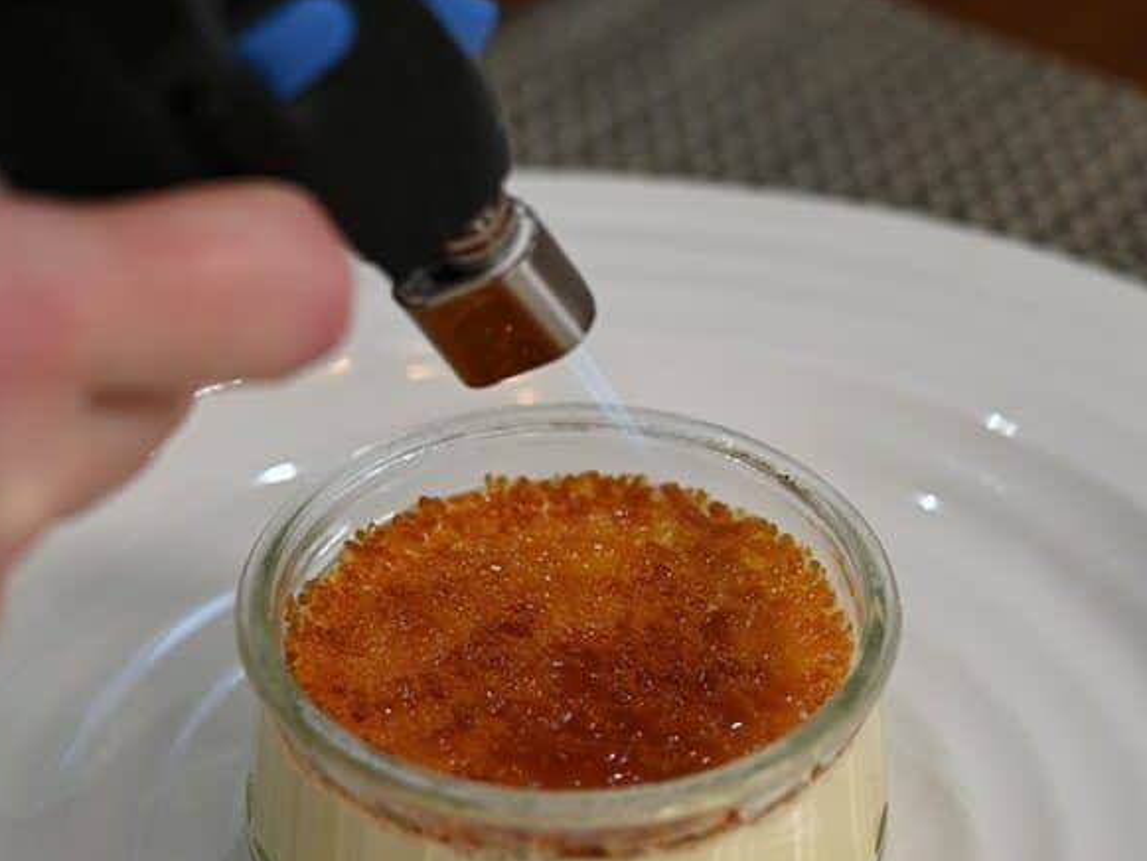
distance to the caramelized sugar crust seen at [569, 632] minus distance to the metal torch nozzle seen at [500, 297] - 58 mm
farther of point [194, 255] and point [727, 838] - Point [727, 838]
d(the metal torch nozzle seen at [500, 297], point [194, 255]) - 57 mm
